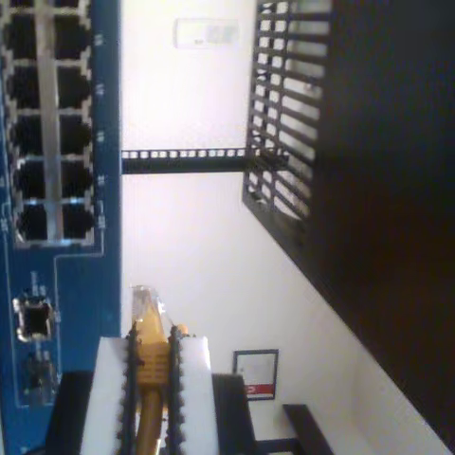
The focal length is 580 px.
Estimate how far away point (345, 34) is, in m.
0.37
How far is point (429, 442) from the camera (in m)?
2.83
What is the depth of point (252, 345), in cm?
357.9
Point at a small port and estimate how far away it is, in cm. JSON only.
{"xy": [74, 132], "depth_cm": 18.0}
